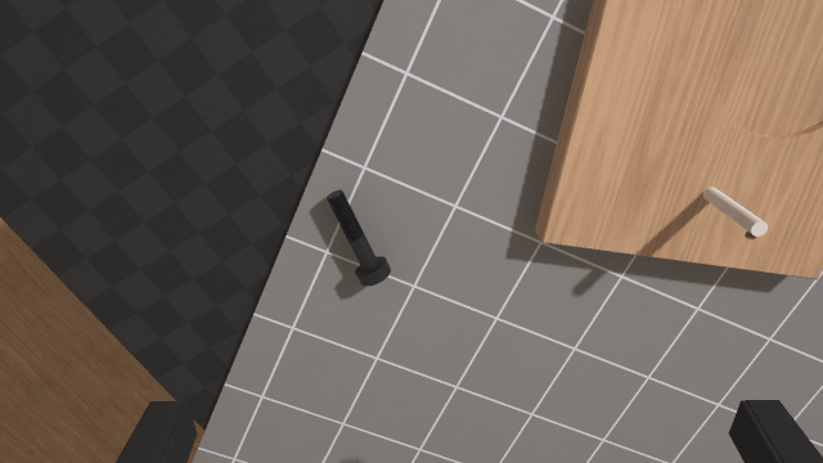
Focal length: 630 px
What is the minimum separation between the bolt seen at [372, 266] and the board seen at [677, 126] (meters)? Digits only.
0.05
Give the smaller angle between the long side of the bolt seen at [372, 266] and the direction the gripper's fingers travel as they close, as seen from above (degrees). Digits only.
67
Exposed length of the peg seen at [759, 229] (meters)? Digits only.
0.03
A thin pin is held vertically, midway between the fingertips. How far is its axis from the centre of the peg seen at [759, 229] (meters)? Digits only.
0.09
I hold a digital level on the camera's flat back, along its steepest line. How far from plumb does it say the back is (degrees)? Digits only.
67
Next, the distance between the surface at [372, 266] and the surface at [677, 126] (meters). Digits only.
0.10
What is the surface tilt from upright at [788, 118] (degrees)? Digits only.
90
